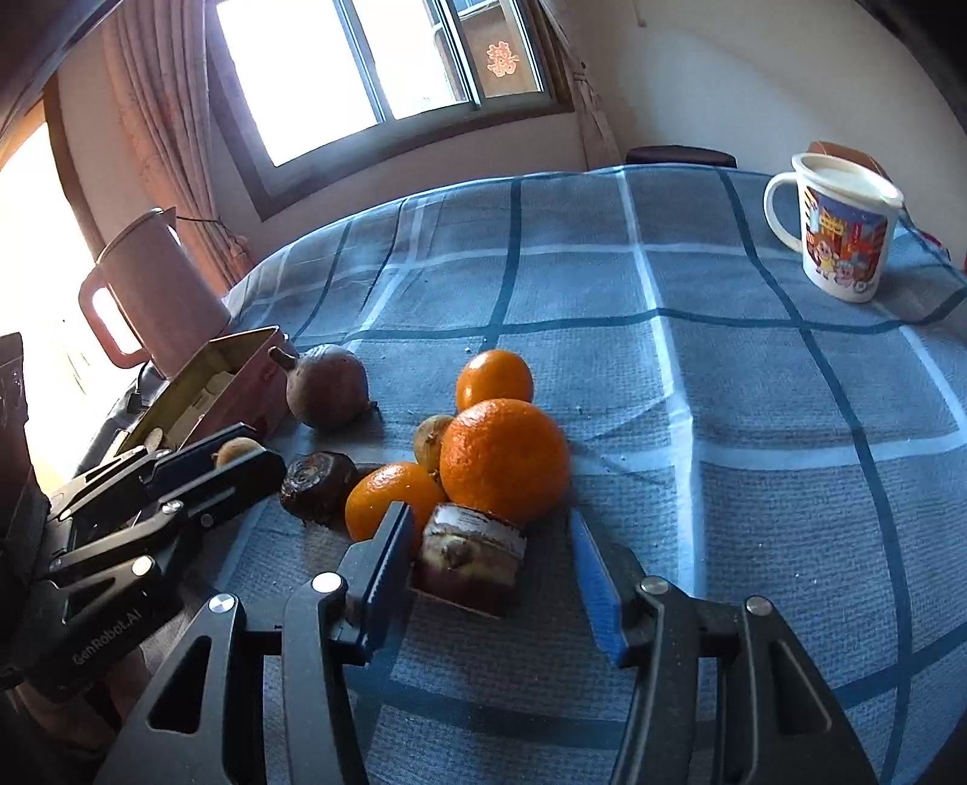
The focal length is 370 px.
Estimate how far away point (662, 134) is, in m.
1.593
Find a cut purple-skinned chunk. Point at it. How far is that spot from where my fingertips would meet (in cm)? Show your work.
Where the fingertips would meet: pixel (491, 518), depth: about 12.9 cm
Cut purple-skinned chunk: pixel (472, 558), depth: about 9.9 cm
Forward = object depth - fingertip depth = 9.9 - 12.9 = -3.0 cm
Right of the fingertips: about -0.6 cm
Down from the fingertips: about 0.4 cm
Total distance = sqrt(forward^2 + right^2 + down^2) = sqrt((-3.0)^2 + (-0.6)^2 + 0.4^2) = 3.1 cm
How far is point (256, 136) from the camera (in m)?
0.754
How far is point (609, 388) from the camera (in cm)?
17.3
